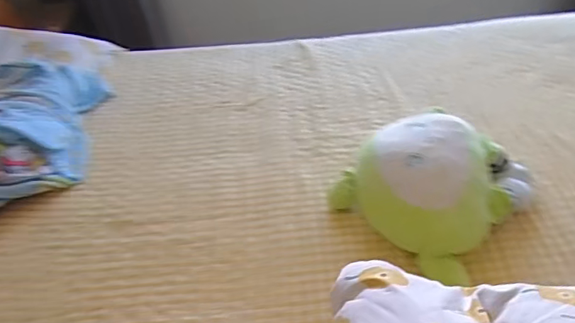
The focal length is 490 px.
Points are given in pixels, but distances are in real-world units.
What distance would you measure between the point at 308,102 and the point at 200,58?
15.65 inches

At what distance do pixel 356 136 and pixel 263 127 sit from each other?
0.781 ft

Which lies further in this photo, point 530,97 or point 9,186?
point 530,97

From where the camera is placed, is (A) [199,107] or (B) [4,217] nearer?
(B) [4,217]

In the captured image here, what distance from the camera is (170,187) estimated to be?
1142 millimetres

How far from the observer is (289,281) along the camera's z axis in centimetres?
95.5

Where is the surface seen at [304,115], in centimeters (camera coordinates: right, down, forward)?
(4.3, -11.9, 129.0)

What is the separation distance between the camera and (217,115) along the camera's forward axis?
4.346 ft

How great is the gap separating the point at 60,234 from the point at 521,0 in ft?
6.535

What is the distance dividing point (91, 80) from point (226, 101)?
417 mm

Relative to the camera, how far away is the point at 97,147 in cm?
126.9

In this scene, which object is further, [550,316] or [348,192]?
[348,192]

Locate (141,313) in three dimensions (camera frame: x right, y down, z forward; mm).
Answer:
(-271, 282, 918)

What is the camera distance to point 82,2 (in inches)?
75.85

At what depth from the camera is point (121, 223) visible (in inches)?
42.38

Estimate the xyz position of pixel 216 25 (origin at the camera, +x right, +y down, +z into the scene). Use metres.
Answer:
(-0.339, -0.652, 2.370)

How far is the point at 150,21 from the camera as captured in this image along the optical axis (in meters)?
2.009

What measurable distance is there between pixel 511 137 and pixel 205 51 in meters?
0.914

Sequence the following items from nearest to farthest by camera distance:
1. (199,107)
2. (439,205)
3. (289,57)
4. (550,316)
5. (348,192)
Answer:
(550,316) → (439,205) → (348,192) → (199,107) → (289,57)

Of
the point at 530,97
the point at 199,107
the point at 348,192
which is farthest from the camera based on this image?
the point at 199,107

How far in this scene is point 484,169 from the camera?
3.151 feet

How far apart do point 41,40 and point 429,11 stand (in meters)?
1.718

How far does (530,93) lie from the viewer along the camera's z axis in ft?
4.050
